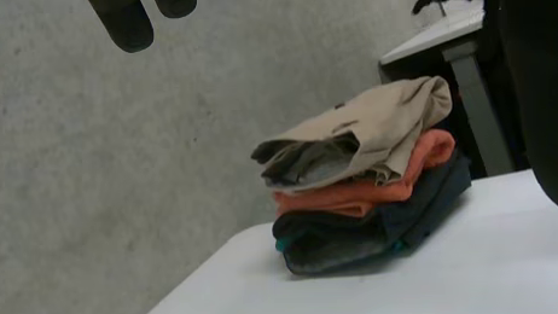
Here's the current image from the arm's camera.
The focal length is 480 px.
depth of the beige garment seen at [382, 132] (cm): 52.8
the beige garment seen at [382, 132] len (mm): 278
